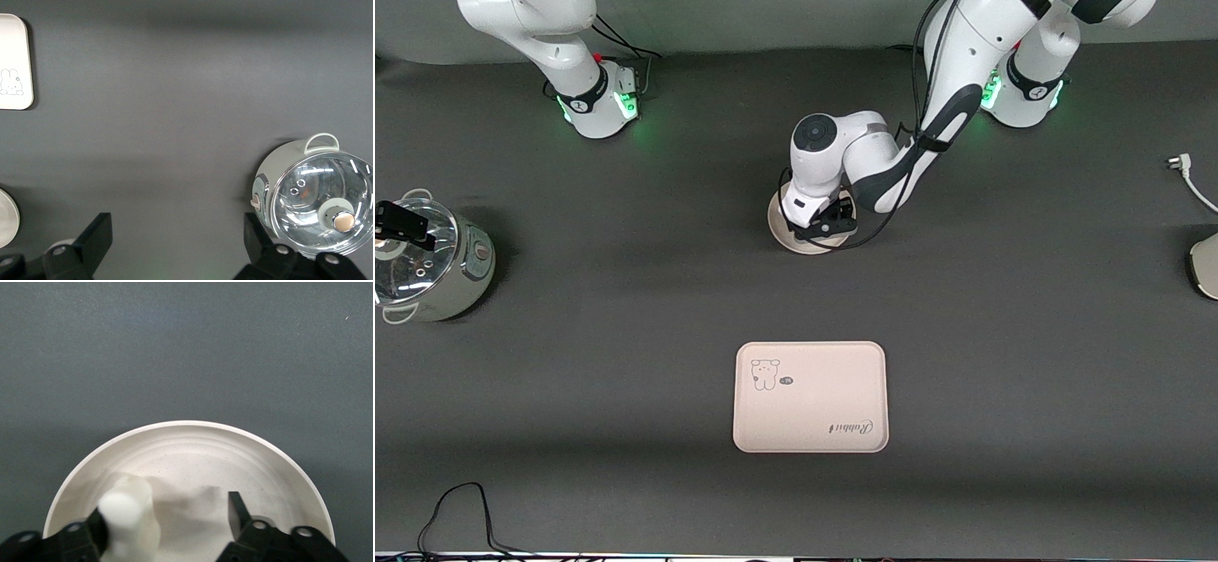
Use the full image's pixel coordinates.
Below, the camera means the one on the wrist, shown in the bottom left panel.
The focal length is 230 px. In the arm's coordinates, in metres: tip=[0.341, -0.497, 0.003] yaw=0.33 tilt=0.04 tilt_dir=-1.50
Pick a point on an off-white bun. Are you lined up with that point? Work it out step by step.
Off-white bun: pixel (129, 518)
Spot straight below the gripper: (175, 503)
Offset right in the image ≈ -0.023 m
Offset up in the image ≈ 0.013 m (as if seen from straight overhead; perspective puts the point's pixel below the landing spot)
Image right, in the arm's axes = (cos(yaw), sin(yaw)) = (cos(0.33), sin(0.33)) = (0.946, 0.324)
Image up, in the arm's axes = (-sin(yaw), cos(yaw)) = (-0.324, 0.946)
Move = offset right · image right + offset up · image up = -0.023 · (0.946, 0.324) + 0.013 · (-0.324, 0.946) = (-0.026, 0.005) m
Target = tip + move = (0.341, -0.497) + (-0.026, 0.005) = (0.315, -0.492) m
Distance to move = √((-0.026)² + 0.005²) = 0.026 m
Lined up (within 0.02 m)? 0.026 ≥ 0.02, so no
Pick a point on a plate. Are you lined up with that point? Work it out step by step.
Plate: pixel (192, 429)
Spot straight below the gripper: (175, 503)
Offset right in the image ≈ 0.014 m
Offset up in the image ≈ 0.060 m
Image right, in the arm's axes = (cos(yaw), sin(yaw)) = (cos(0.33), sin(0.33)) = (0.946, 0.324)
Image up, in the arm's axes = (-sin(yaw), cos(yaw)) = (-0.324, 0.946)
Move = offset right · image right + offset up · image up = 0.014 · (0.946, 0.324) + 0.060 · (-0.324, 0.946) = (-0.006, 0.061) m
Target = tip + move = (0.341, -0.497) + (-0.006, 0.061) = (0.335, -0.436) m
Distance to move = √((-0.006)² + 0.061²) = 0.061 m
Lined up (within 0.02 m)? 0.061 ≥ 0.02, so no
